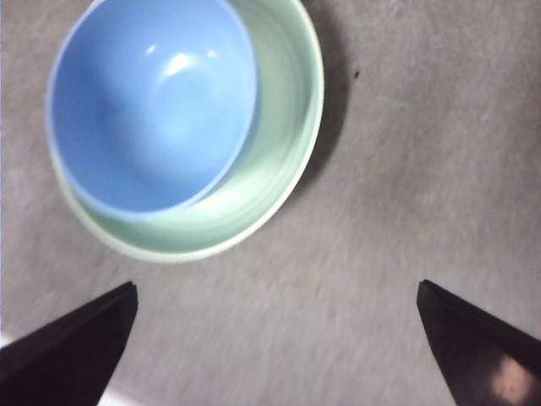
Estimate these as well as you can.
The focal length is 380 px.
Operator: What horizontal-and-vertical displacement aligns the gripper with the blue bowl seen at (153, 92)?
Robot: In the wrist camera view, aligning the jaws with the blue bowl takes a move of 9.0 cm to the left and 4.6 cm up.
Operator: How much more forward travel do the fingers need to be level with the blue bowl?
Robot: Along the gripper's pointing direction, the blue bowl lies ahead of the fingertips by 18.4 cm.
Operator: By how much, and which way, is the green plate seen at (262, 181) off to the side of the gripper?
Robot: The arm's lateral step to align the jaws with the green plate is 1.1 cm to the left.
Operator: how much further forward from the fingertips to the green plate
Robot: Counting only the direction the gripper points, the green plate is ahead of the jaw tips by 14.0 cm.
